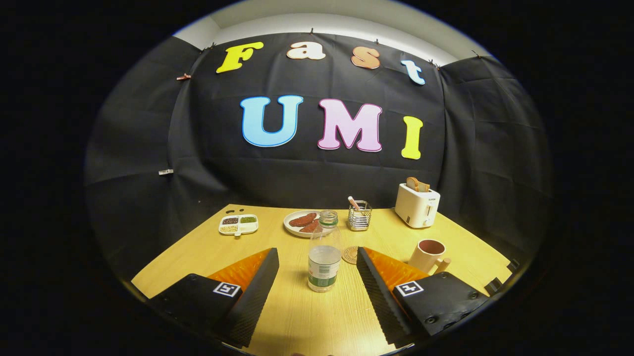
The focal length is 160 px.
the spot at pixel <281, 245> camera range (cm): 47.0
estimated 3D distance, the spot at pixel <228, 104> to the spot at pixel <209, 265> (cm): 84.8
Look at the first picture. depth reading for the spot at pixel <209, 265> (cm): 30.8
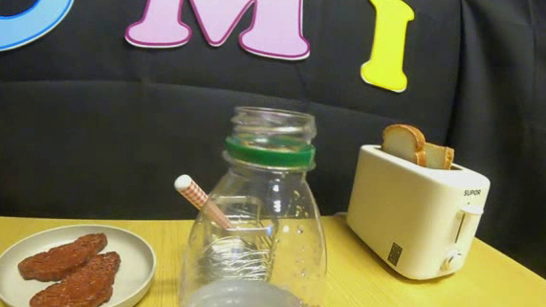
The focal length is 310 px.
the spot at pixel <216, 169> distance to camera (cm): 57.6
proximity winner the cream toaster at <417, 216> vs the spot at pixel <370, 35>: cream toaster at <417, 216>
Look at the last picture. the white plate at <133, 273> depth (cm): 32.0
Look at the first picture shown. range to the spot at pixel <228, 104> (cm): 66.1
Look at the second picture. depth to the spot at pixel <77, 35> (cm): 42.6
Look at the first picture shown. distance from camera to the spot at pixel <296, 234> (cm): 53.2
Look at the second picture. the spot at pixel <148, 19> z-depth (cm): 47.2
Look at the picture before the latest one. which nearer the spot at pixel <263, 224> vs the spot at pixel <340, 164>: spot at pixel <263, 224>
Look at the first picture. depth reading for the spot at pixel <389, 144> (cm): 84.6
